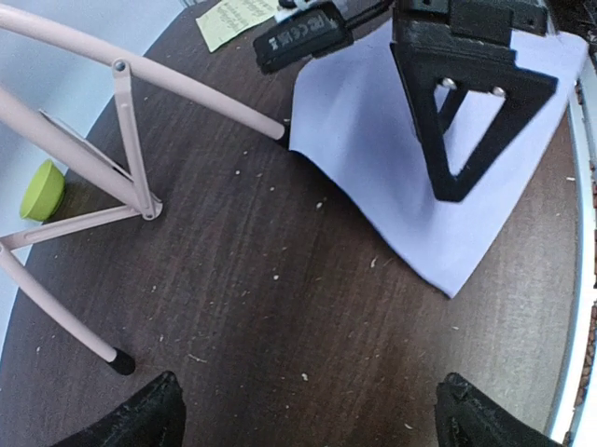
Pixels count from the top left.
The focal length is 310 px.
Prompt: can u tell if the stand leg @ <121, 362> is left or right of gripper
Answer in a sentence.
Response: In the photo, the stand leg @ <121, 362> is found to the left of the gripper.

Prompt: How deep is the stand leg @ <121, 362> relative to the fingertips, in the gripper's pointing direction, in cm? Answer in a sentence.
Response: The remaining forward travel before the fingers are even with the stand leg @ <121, 362> is 9.1 cm.

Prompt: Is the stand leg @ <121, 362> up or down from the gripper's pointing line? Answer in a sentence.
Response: To aim directly at the stand leg @ <121, 362>, the end effector must shift, in its own frame, down.

